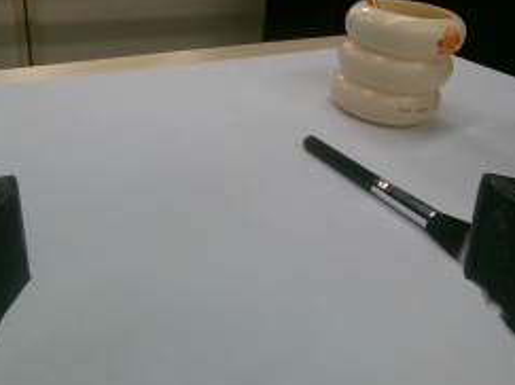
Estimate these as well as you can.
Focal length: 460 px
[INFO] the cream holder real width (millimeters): 97
